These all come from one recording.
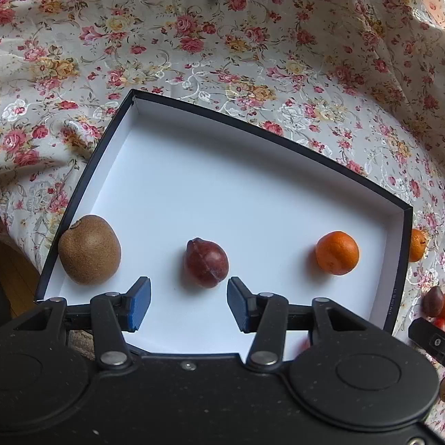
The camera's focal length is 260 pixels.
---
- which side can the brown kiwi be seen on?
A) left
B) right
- A)
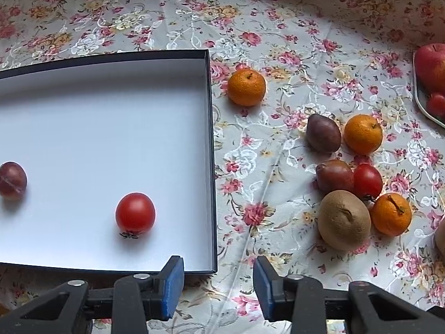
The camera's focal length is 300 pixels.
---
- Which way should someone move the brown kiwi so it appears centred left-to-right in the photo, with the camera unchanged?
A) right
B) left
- B)
